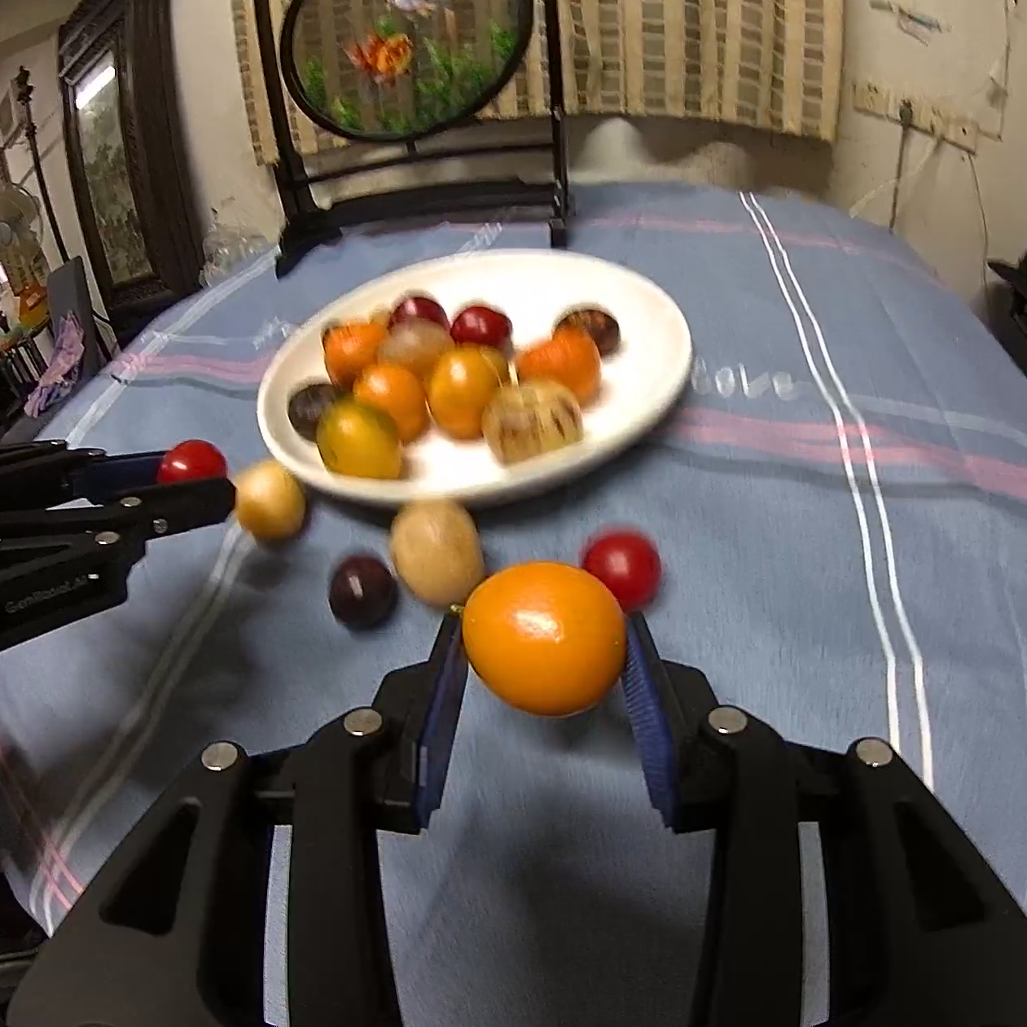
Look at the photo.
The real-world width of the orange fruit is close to 3.5 cm.
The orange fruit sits 9.9 cm from the camera.
